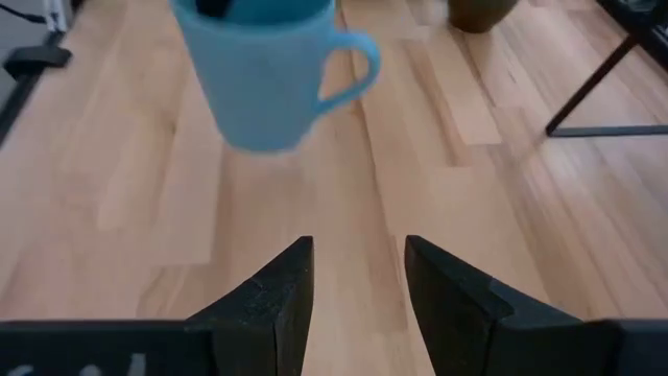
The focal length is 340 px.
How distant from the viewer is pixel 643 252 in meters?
0.28

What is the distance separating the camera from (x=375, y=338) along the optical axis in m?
0.23

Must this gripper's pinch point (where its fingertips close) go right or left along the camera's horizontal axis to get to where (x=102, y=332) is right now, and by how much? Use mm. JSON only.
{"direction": "left", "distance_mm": 34}

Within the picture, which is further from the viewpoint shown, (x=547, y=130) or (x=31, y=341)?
(x=547, y=130)

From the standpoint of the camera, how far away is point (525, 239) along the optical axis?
0.907 ft

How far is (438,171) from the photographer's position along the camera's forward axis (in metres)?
0.31

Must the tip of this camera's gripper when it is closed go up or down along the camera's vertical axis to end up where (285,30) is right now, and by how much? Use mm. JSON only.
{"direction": "up", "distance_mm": 93}

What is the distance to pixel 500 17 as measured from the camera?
0.41 m

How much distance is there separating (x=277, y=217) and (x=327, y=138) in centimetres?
9.6

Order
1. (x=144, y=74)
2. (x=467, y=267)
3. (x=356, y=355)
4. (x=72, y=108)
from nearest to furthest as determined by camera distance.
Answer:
(x=467, y=267)
(x=356, y=355)
(x=72, y=108)
(x=144, y=74)

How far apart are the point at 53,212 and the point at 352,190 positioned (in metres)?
0.24

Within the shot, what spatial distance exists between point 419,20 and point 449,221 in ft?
1.00

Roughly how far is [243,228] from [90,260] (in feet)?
0.37

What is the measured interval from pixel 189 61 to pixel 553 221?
40.0cm

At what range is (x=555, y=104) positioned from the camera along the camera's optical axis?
1.216 ft

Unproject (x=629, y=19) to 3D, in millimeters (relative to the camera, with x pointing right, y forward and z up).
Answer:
(398, 450, 228)

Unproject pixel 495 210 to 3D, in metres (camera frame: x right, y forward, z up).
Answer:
(0.141, 0.291, -0.017)

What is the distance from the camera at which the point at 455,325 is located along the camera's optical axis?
0.238ft

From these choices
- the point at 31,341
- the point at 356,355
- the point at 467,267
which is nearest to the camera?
the point at 31,341

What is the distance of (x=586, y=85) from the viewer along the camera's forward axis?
29.3cm

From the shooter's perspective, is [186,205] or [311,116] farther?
[186,205]

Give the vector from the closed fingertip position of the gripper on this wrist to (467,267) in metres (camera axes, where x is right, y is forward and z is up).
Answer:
(0.022, -0.028, 0.000)

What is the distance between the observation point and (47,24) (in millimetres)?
397

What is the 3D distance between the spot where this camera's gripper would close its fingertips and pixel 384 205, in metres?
0.18

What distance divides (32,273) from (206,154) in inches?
5.95

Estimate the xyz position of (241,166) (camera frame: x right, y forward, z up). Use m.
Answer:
(-0.080, 0.302, 0.021)

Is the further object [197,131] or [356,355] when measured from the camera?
[197,131]
